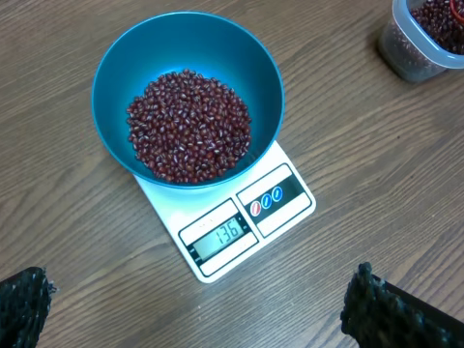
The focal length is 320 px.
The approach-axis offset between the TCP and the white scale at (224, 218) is 20.4 cm.
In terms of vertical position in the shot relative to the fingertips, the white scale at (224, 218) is further up.
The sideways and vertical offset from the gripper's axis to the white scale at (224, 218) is 2.3 cm right and 11.4 cm down.
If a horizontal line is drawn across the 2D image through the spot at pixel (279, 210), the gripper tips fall below it.
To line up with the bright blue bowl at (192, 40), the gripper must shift left.
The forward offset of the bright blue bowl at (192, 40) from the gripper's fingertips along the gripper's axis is 27.3 cm.
